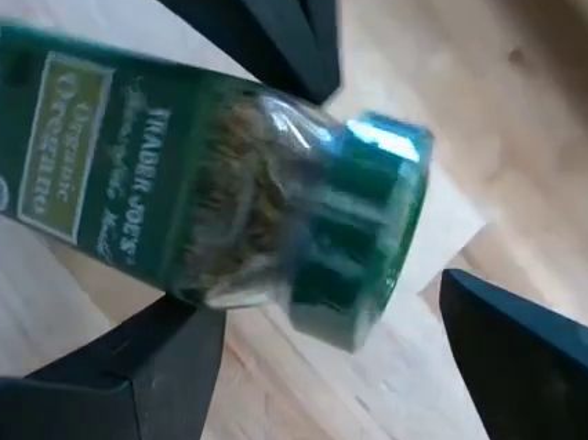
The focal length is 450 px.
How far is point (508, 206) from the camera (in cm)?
19.4
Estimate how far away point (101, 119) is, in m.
0.076
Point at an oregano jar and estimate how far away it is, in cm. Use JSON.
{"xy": [191, 196], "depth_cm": 7.3}
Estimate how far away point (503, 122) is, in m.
0.201
